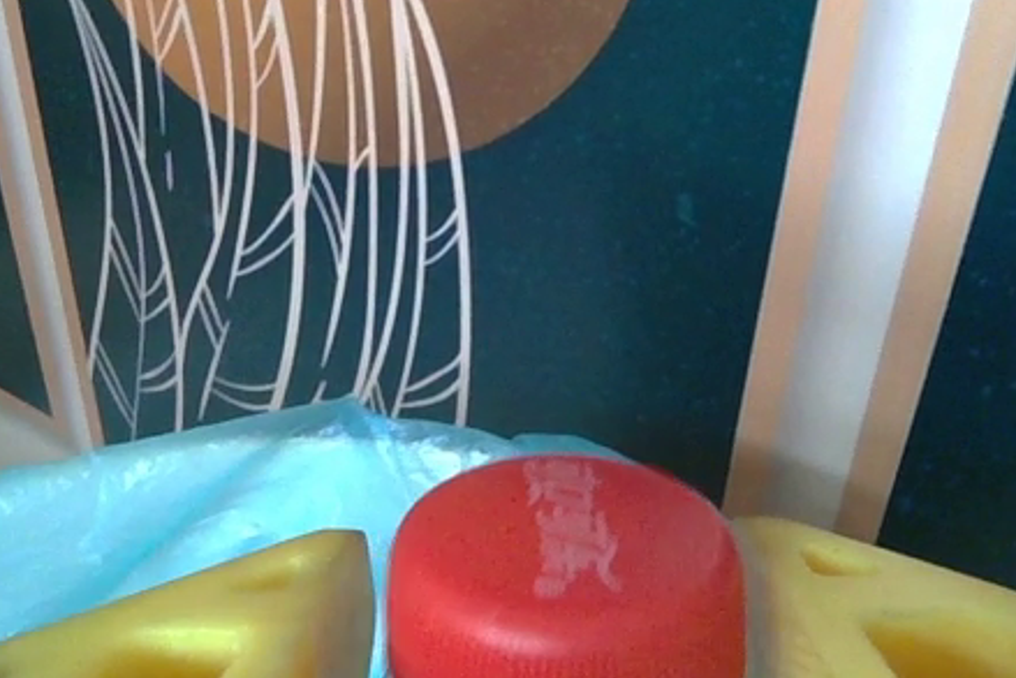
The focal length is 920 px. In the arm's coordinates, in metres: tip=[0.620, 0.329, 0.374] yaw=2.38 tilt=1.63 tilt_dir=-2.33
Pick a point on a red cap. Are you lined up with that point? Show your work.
Red cap: at (568, 595)
Spot straight below the gripper: (545, 571)
Offset right in the image ≈ 0.000 m
Offset up in the image ≈ -0.021 m
Image right, in the arm's axes = (cos(yaw), sin(yaw)) = (cos(2.38), sin(2.38)) = (-0.724, 0.690)
Image up, in the arm's axes = (-sin(yaw), cos(yaw)) = (-0.690, -0.724)
Move = offset right × image right + offset up × image up = 0.000 × (-0.724, 0.690) + (-0.021) × (-0.690, -0.724) = (0.014, 0.015) m
Target = tip + move = (0.620, 0.329) + (0.014, 0.015) = (0.634, 0.344) m
Length of the move = √(0.014² + 0.015²) = 0.021 m
Lined up (within 0.02 m)? 0.021 ≥ 0.02, so no
